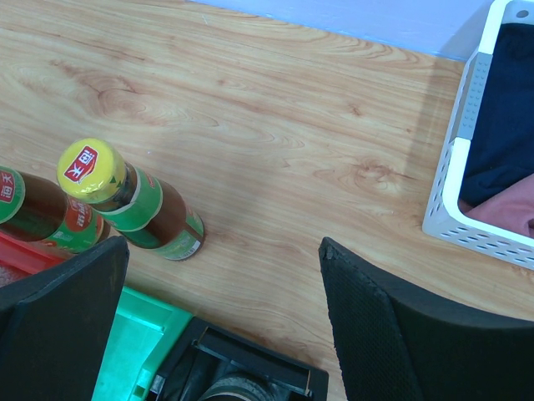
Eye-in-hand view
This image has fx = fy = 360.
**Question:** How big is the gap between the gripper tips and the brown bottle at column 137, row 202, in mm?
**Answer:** That's about 81 mm.

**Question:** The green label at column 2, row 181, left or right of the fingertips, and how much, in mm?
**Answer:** For the green label at column 2, row 181: 145 mm left.

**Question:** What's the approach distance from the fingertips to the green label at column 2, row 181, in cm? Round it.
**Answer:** About 8 cm along the axis.

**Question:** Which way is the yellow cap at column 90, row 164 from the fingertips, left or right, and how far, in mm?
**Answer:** From here, 66 mm left.

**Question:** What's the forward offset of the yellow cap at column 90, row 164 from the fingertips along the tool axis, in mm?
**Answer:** Looks like 47 mm.

